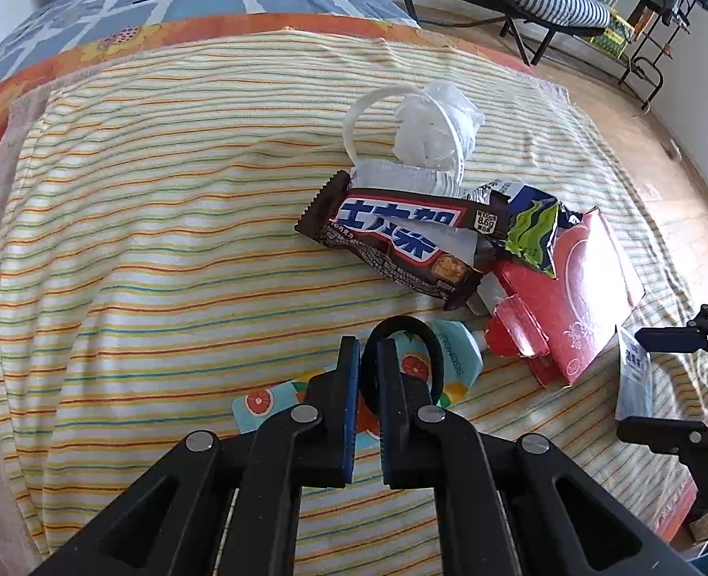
Can you tell me which is farther away, the spot at column 347, row 154 or the spot at column 613, row 166? -> The spot at column 613, row 166
Can you tell me which is farther away, the spot at column 238, row 256 or the spot at column 147, row 46? -> The spot at column 147, row 46
Can you tell me which is farther away, the spot at column 616, row 215 or the spot at column 142, row 182? -> The spot at column 616, row 215
Checking: how far is the spot at column 444, row 319 from my camera right now? -> Around 15.1 cm
how far is the spot at column 616, row 215 from the spot at column 142, row 182 in real life -> Around 36.8 cm
What's the spatial distance between the spot at column 613, row 166 and the spot at column 347, row 154? -> Around 33.1 cm
